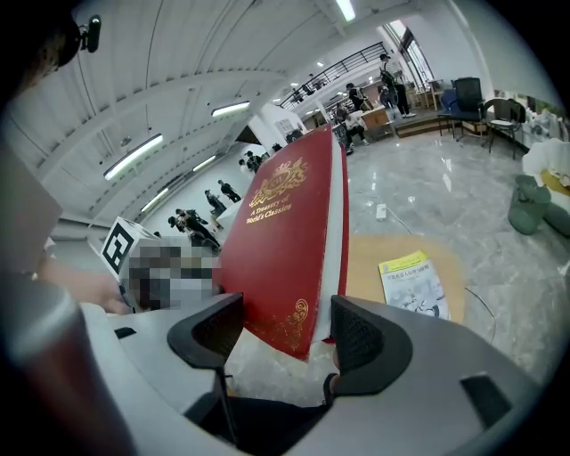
Tell me how far into the scene the surface at <256, 319> sits, measured from the camera.
I'd say 8.3 centimetres.
The surface at <313, 145> and the surface at <402, 247>: which is further from the camera?
The surface at <402, 247> sits farther back.
Could you estimate how far the surface at <362, 257> is from the camera?
The depth is 51.0 centimetres.
Is the surface at <280, 202> in excess of 20 centimetres from the lens?
No.
Compute the depth of the surface at <366, 124> in camera coordinates.
Roughly 237.9 centimetres from the viewpoint.
The surface at <366, 124> from the surface at <402, 247>, distance?
approx 351.4 centimetres
depth of the surface at <226, 212>
It's roughly 341.8 centimetres from the lens.
